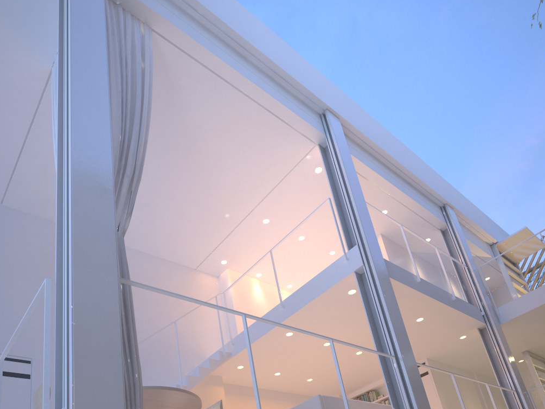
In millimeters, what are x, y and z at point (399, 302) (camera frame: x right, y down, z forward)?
(987, 716, 3451)

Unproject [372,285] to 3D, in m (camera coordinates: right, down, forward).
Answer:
(0.63, 0.48, 2.87)

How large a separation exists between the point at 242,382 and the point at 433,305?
1.90 metres

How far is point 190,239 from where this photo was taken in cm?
432

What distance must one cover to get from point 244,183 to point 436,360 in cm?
270

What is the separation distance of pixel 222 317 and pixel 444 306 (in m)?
2.12

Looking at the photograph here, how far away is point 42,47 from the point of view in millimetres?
3011

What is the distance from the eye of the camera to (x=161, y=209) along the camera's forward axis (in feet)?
13.1

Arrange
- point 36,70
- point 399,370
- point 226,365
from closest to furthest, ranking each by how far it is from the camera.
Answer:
point 399,370, point 36,70, point 226,365

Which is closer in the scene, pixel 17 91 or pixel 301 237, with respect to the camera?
pixel 17 91

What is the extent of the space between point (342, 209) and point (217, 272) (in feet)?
5.90

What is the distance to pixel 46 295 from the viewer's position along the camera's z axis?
1.47 m

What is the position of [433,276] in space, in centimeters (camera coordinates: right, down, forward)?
(182, 76, 513)

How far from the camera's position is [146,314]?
3.85m

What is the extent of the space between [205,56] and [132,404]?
2361mm

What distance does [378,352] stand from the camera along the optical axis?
2.42 m

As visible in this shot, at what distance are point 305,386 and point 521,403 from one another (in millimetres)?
2058

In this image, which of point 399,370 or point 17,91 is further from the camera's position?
point 17,91

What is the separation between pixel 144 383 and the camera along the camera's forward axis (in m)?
3.37

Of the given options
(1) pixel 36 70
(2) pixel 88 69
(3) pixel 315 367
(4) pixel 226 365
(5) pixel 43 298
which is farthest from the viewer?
(3) pixel 315 367

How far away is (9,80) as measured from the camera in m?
3.09

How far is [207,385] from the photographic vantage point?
148 inches

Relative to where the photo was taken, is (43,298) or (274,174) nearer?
(43,298)
